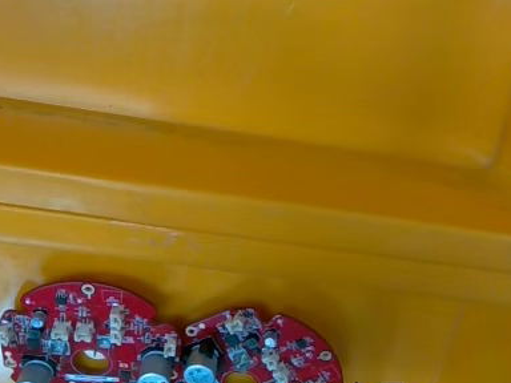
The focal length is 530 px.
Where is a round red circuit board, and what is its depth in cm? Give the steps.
Location: (81, 333)
Edges: (2, 345), (174, 330)
Size in pixels = √((174 - 2)² + (345 - 330)²) = 173 px
Physical size ≈ 8.6 cm
Depth = focal length × physical size / size in pixels = 530 × 8.6 / 173 = 26.3 cm
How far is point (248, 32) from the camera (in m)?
0.226
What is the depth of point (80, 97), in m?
0.234
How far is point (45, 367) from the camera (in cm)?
25.8
